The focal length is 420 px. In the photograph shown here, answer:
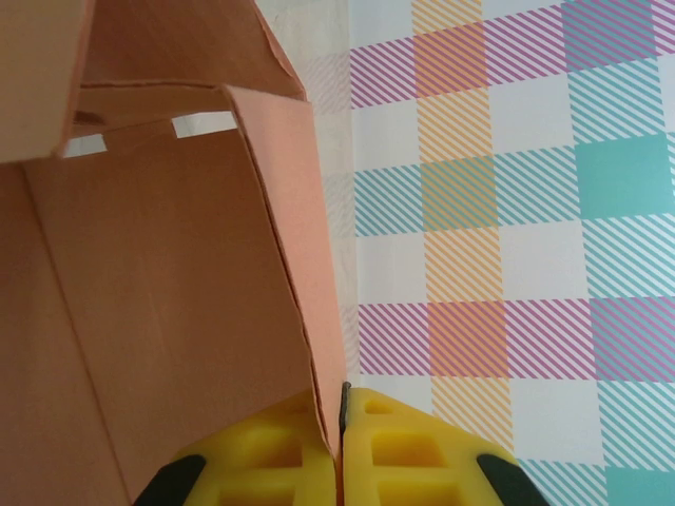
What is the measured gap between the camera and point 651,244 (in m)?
0.438

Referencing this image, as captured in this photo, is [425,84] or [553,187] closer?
[553,187]

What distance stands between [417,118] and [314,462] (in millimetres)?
521

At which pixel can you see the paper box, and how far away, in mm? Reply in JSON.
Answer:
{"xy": [170, 296], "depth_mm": 136}

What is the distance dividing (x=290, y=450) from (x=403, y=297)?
1.483ft

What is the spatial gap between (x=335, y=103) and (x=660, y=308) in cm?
40.8

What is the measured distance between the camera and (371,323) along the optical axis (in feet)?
1.708

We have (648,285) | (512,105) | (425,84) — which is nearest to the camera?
(648,285)

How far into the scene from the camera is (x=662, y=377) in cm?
42.4

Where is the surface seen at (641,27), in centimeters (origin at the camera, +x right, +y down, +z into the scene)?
(34.6, -25.4, 46.0)

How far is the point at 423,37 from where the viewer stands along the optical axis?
53.5 centimetres

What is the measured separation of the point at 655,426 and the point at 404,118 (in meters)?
0.440

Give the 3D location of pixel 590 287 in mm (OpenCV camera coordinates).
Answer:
(283, 36, 451)

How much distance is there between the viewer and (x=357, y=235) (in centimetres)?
53.8

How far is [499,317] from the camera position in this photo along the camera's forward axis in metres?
0.477

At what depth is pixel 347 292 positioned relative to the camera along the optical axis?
458mm

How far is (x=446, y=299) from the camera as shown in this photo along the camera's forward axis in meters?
0.496

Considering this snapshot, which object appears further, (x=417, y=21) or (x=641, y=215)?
(x=417, y=21)
